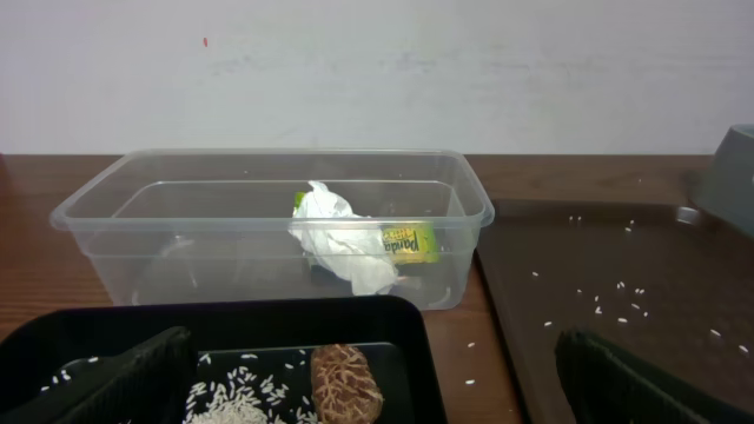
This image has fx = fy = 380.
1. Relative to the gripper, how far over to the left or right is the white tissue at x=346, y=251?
My estimate is 2.4 centimetres left.
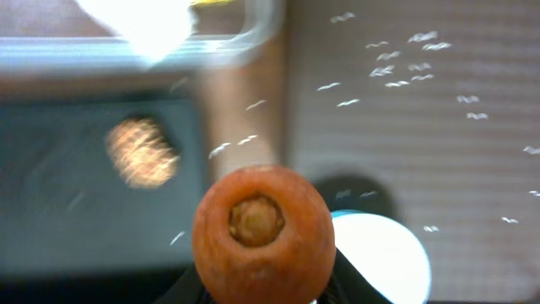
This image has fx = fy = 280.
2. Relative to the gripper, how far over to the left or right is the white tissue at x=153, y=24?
My estimate is 10.4 centimetres left.
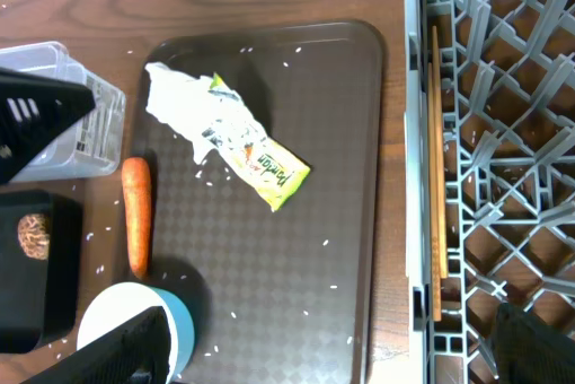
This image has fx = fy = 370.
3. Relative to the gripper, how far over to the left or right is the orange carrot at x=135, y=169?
My estimate is 22.7 centimetres left.
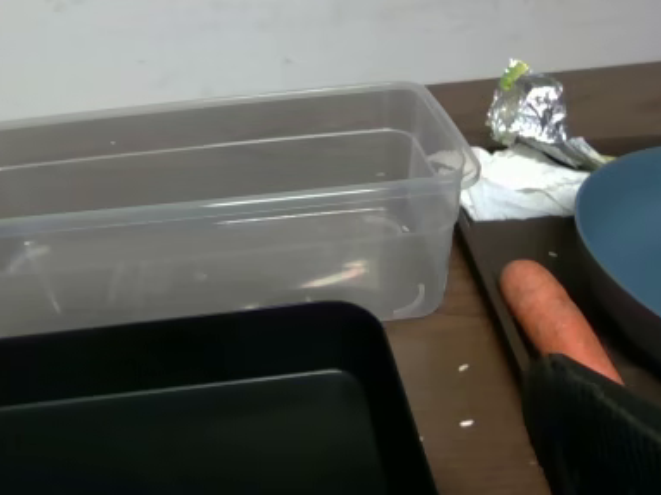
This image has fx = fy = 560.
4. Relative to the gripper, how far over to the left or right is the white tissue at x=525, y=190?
My estimate is 18.3 centimetres right.
